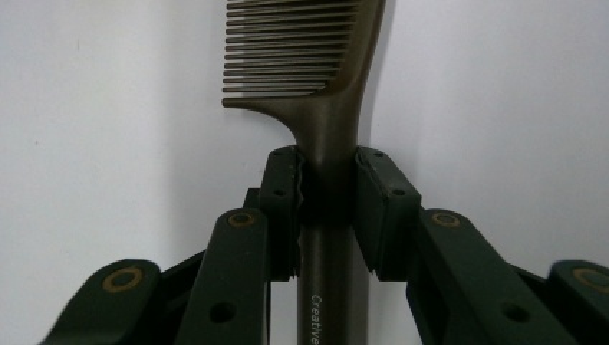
- Euclidean distance the surface at [530, 122] to the surface at [545, 247] (centimeters): 4.1
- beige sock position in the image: not in frame
